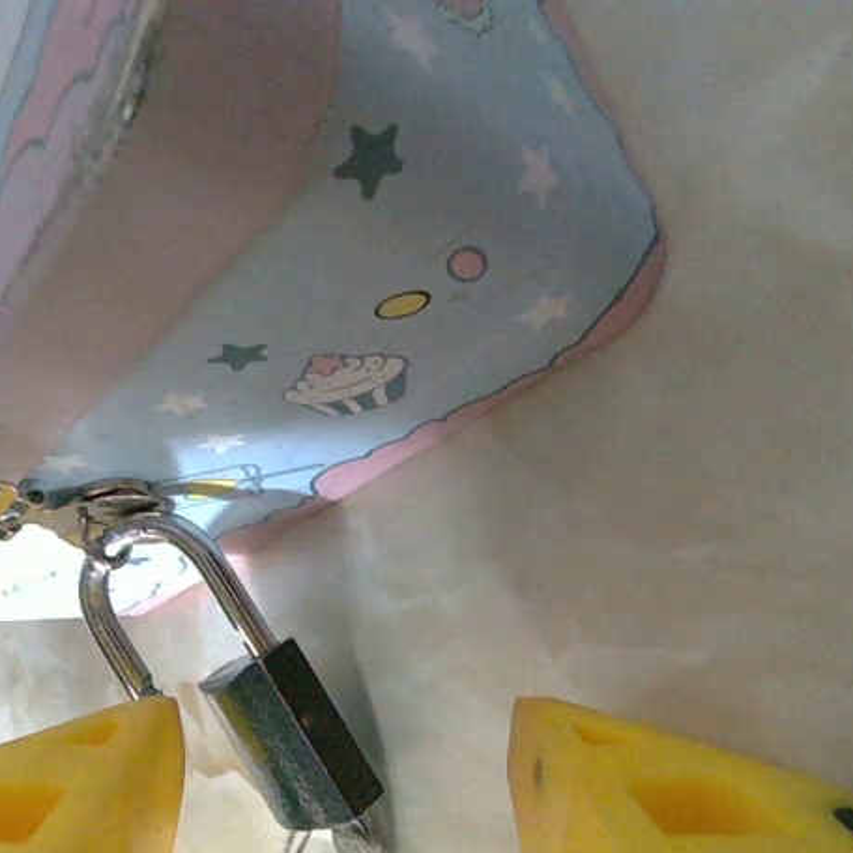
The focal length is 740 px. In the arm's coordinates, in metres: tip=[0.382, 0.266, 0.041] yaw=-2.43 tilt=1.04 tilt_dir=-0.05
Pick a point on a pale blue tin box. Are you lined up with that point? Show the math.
Pale blue tin box: at (455, 225)
Where the gripper would land, going straight down: (492, 712)
Offset right in the image ≈ 0.029 m, ignoring height (the point only appears left of the landing spot because of the viewpoint)
Offset up in the image ≈ 0.054 m
Image right, in the arm's axes = (cos(yaw), sin(yaw)) = (cos(-2.43), sin(-2.43)) = (-0.757, -0.653)
Image up, in the arm's axes = (-sin(yaw), cos(yaw)) = (0.653, -0.757)
Move = offset right · image right + offset up · image up = 0.029 · (-0.757, -0.653) + 0.054 · (0.653, -0.757) = (0.013, -0.060) m
Target = tip + move = (0.382, 0.266) + (0.013, -0.060) = (0.395, 0.206) m
Distance to move = √(0.013² + (-0.060)²) = 0.061 m
Lined up (within 0.02 m)? 0.061 ≥ 0.02, so no
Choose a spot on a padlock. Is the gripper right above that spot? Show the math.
Padlock: at (285, 741)
Where the gripper would land, going straight down: (492, 712)
Offset right in the image ≈ -0.026 m
Offset up in the image ≈ -0.005 m
Image right, in the arm's axes = (cos(yaw), sin(yaw)) = (cos(-2.43), sin(-2.43)) = (-0.757, -0.653)
Image up, in the arm's axes = (-sin(yaw), cos(yaw)) = (0.653, -0.757)
Move = offset right · image right + offset up · image up = -0.026 · (-0.757, -0.653) + (-0.005) · (0.653, -0.757) = (0.016, 0.021) m
Target = tip + move = (0.382, 0.266) + (0.016, 0.021) = (0.398, 0.287) m
Distance to move = √(0.016² + 0.021²) = 0.026 m
Lined up (within 0.02 m)? 0.026 ≥ 0.02, so no
